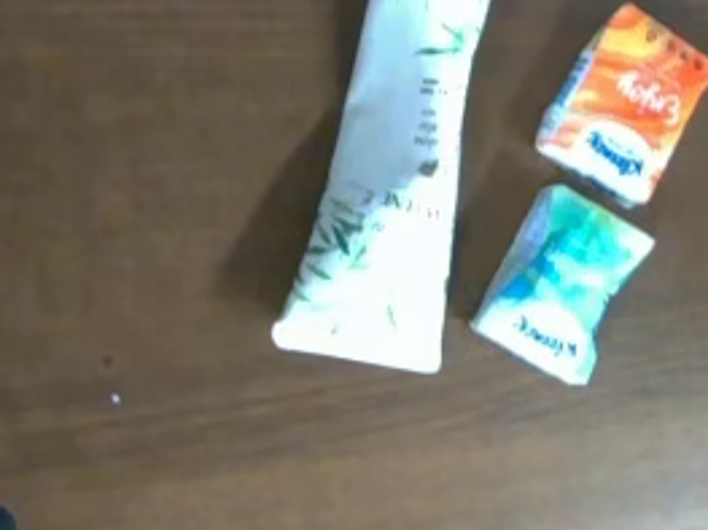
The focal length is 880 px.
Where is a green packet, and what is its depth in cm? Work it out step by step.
Location: (580, 251)
Endpoints: (525, 358), (600, 209)
Apparent size = √((600 − 525)² + (358 − 209)²) = 167 px
Real size ≈ 7.0 cm
Depth = focal length × real size ÷ apparent size = 880 × 7.0 ÷ 167 = 36.9 cm
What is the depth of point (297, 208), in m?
0.377
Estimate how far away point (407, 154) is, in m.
0.347
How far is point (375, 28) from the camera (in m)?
0.358
